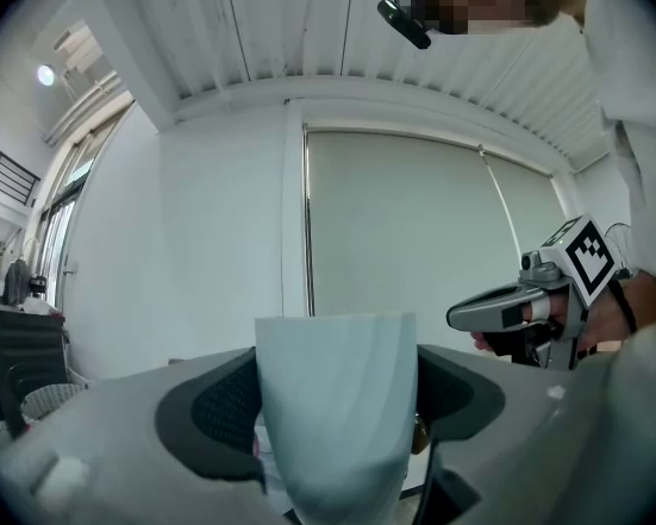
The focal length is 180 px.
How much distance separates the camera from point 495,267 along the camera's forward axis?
3.399 feet

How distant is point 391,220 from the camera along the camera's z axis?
3.504 ft

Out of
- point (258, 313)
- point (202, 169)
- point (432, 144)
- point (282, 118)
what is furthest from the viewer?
point (432, 144)

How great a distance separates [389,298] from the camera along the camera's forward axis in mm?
973

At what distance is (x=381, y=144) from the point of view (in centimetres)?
120.1

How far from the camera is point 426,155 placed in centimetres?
120.5

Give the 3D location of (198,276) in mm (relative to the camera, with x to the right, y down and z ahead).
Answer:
(-634, 69, 771)

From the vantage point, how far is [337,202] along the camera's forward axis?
1080 millimetres

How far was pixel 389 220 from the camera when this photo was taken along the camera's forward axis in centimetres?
106.8

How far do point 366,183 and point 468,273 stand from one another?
3.000 ft

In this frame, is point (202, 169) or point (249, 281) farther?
point (202, 169)

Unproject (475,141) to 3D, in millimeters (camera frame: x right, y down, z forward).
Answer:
(1382, -1150, 1204)

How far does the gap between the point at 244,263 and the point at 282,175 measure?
0.510m

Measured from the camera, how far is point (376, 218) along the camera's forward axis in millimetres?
1068

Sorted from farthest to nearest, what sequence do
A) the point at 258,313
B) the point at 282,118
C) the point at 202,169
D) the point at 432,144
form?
the point at 432,144 > the point at 282,118 > the point at 202,169 > the point at 258,313

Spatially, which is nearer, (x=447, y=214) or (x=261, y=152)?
(x=261, y=152)

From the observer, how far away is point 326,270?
99.3 centimetres

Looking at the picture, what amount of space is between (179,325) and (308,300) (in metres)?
0.680

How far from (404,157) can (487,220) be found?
2.701ft

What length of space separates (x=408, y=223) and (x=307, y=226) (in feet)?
2.085

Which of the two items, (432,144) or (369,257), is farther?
(432,144)

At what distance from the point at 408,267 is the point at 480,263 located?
0.589 m

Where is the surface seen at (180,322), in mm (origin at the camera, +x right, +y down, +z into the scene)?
(-724, 291, 717)
